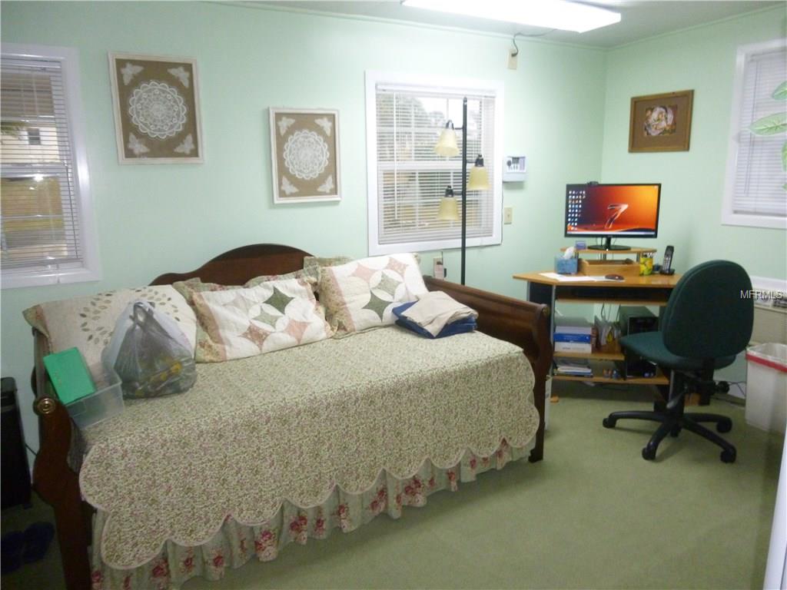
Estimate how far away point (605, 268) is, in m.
3.786
